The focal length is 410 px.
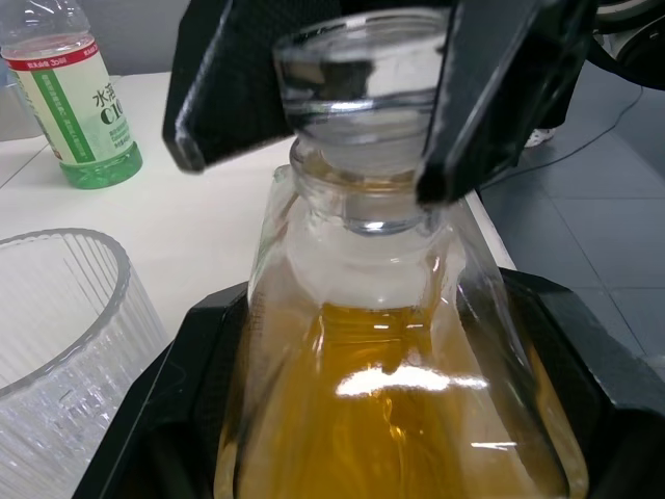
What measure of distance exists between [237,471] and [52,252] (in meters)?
0.12

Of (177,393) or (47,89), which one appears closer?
(177,393)

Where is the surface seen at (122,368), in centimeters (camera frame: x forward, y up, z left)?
(11.6, -3.4, 6.0)

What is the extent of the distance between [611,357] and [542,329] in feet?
0.04

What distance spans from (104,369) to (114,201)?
250mm

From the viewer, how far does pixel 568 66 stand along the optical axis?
6.6cm

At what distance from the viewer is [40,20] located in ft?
0.90

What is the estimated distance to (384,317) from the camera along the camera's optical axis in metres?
0.08

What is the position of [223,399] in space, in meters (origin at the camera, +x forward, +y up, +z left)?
(0.065, -0.024, 0.017)

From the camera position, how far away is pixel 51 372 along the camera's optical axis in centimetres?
9.7

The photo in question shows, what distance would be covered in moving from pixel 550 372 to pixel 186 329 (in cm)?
6.2

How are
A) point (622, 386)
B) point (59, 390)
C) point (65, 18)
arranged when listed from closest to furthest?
point (622, 386) < point (59, 390) < point (65, 18)

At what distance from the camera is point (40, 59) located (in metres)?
0.28

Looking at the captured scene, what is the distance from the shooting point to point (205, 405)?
2.41 inches

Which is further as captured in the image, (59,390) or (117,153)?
(117,153)

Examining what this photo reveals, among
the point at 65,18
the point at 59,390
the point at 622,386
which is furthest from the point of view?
the point at 65,18

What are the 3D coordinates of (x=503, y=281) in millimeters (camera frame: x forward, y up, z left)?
(81, -6, -34)

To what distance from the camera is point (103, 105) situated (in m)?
0.32

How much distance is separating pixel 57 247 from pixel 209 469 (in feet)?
0.37

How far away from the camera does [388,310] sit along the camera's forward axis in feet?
0.27

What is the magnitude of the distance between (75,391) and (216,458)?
6.4 cm

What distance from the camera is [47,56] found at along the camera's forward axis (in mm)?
281

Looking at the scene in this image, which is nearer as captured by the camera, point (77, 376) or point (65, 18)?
point (77, 376)
